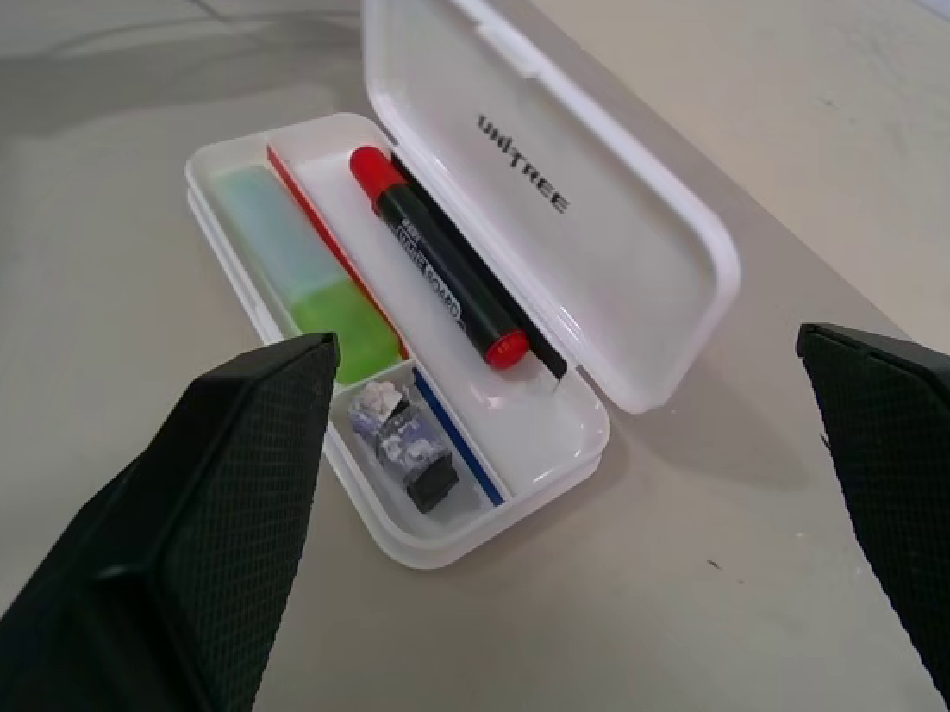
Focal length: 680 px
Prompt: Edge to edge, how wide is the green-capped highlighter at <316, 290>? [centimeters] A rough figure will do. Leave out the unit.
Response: 3

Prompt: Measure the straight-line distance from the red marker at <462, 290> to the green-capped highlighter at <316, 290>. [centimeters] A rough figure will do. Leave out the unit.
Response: 6

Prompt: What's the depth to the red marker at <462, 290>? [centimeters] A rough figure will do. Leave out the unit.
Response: 26

